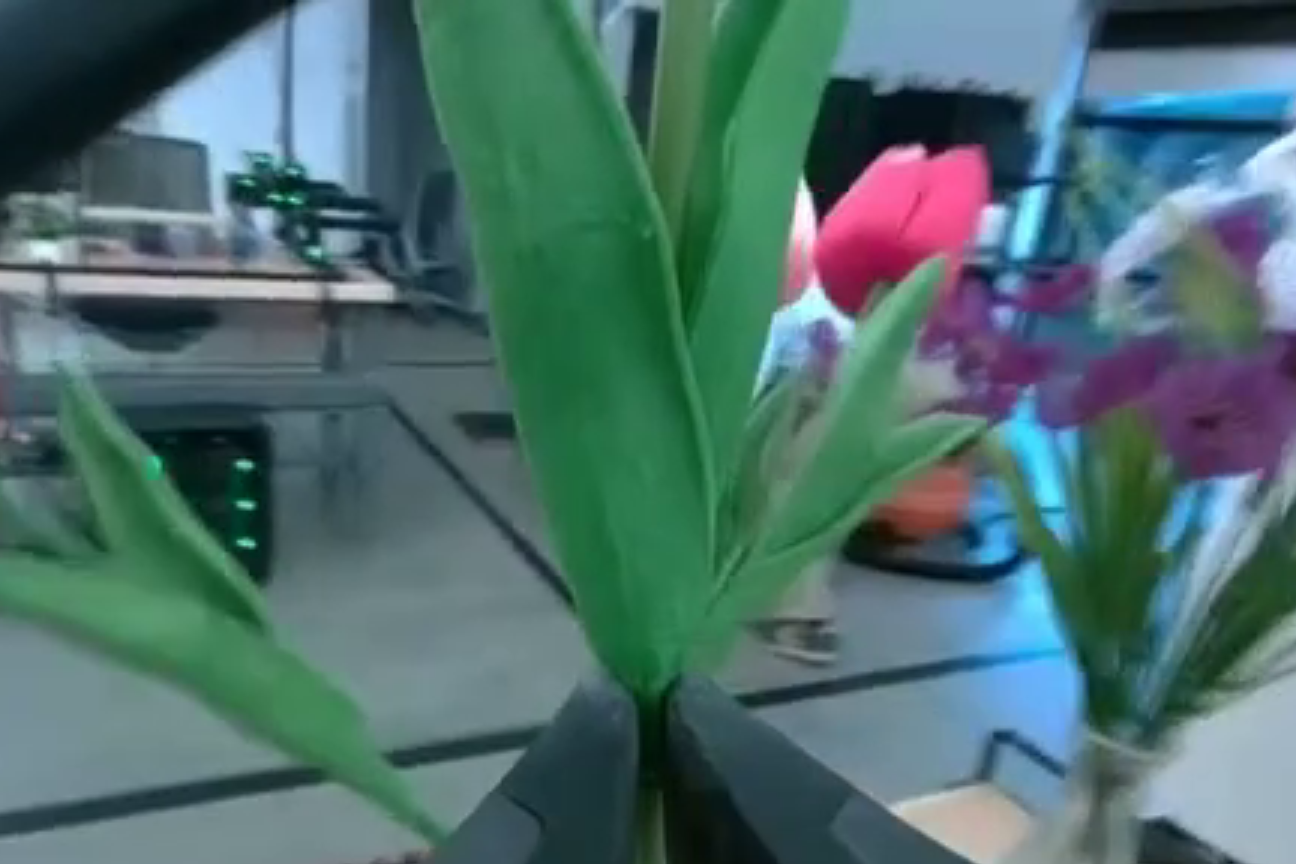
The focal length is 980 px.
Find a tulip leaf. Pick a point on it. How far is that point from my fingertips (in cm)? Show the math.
Where the fingertips would meet: at (657, 720), depth ≈ 11.0 cm
Tulip leaf: at (571, 235), depth ≈ 9.8 cm
Forward = object depth - fingertip depth = 9.8 - 11.0 = -1.2 cm
Right of the fingertips ≈ -1.0 cm
Down from the fingertips ≈ -5.1 cm
Straight-line distance = √(forward² + right² + down²) = √((-1.2)² + (-1.0)² + (-5.1)²) = 5.3 cm
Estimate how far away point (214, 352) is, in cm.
315.8
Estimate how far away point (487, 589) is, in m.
3.01
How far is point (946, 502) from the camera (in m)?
3.63
